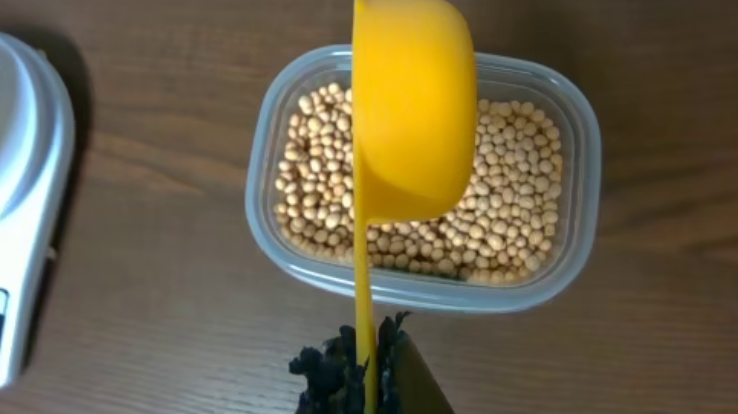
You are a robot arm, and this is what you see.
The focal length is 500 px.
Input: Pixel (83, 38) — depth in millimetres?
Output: 341
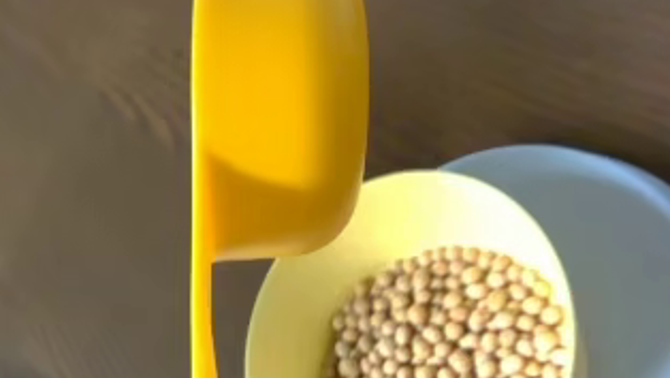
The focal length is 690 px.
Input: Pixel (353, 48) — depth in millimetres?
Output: 124
